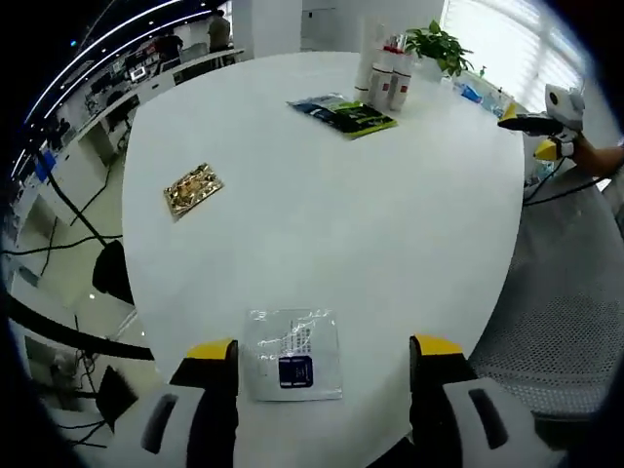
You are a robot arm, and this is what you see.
[request] Where along the depth axis is the surface at <451, 305>, counting from the camera in cm?
[reply] Looks like 14.1cm.
[request] Estimate the distance that separates the surface at <272, 174> and the surface at <412, 148>. [cm]
[reply] I get 19.5cm.
[request] Give me the depth of the surface at <292, 207>. [cm]
[reply] The camera is 17.9cm from the surface at <292, 207>.
[request] Give an estimate of the distance between the surface at <451, 305> and the surface at <478, 207>. [cm]
[reply] 14.6cm
[request] Need depth of the surface at <272, 174> from the camera. [cm]
[reply] Maybe 19.9cm.
[request] the depth at the surface at <197, 353> in cm?
[reply] I'd estimate 8.0cm.
[request] Say which is more distant from the camera: the surface at <478, 207> or the surface at <412, 148>.
[reply] The surface at <412, 148>, it's more distant.
[request] Determine the distance from the surface at <214, 145> to the surface at <197, 353>. [cm]
[reply] They're about 25.3cm apart.
